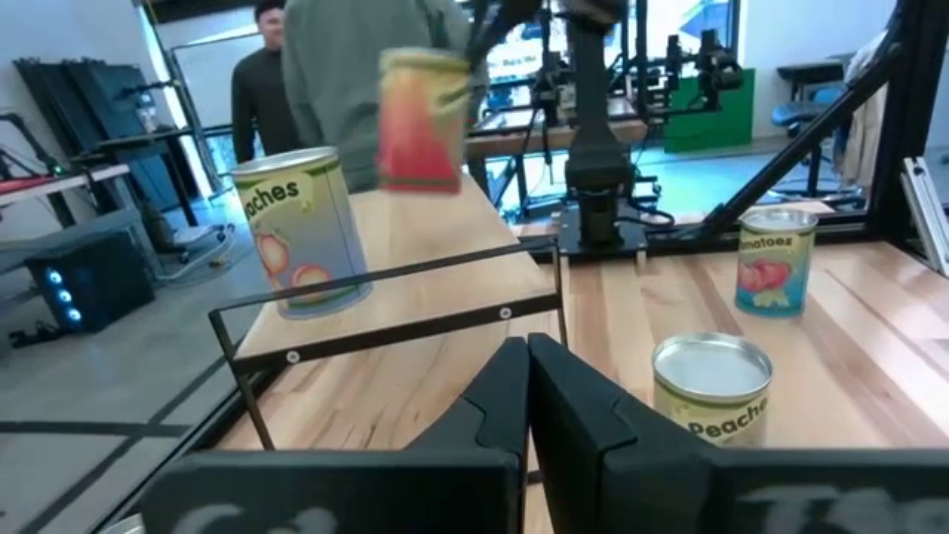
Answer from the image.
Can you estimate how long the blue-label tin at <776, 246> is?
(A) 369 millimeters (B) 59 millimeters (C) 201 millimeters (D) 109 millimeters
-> (D)
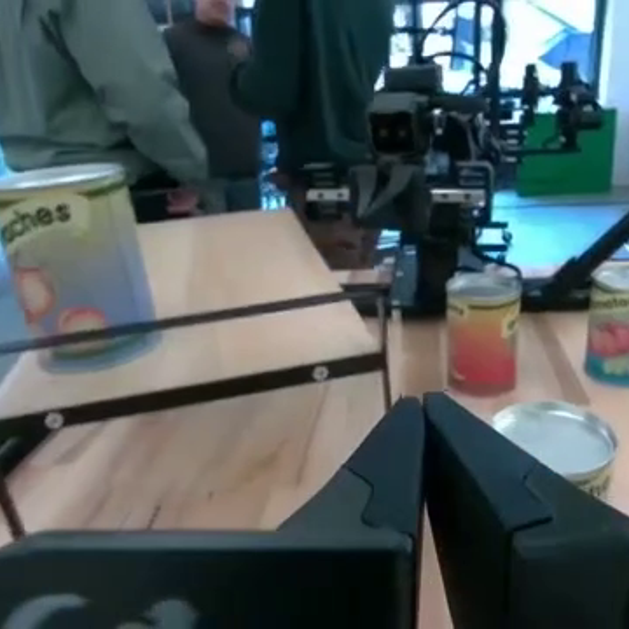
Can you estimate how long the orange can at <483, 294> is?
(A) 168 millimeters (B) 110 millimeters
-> (B)
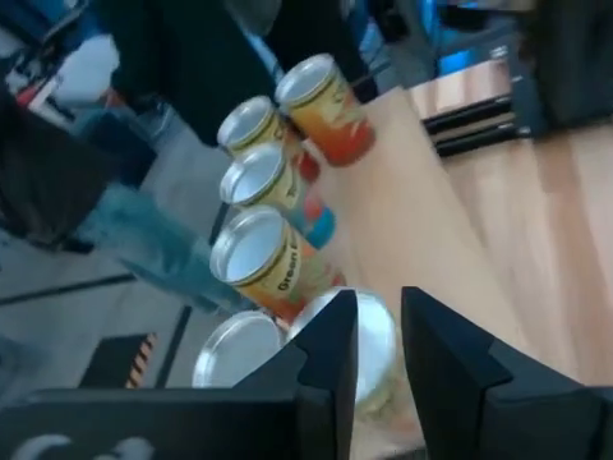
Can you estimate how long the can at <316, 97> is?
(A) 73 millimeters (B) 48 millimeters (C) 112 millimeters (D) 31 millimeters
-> (C)
